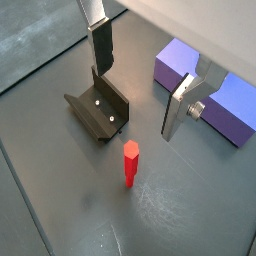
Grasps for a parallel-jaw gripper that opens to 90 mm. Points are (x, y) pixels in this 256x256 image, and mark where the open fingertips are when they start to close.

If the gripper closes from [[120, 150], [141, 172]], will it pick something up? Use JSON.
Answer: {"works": true}

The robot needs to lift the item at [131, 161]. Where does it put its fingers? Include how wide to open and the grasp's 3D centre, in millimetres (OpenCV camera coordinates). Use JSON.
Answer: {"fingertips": [[117, 161], [144, 163]], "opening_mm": 42, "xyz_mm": [9, 40, 238]}

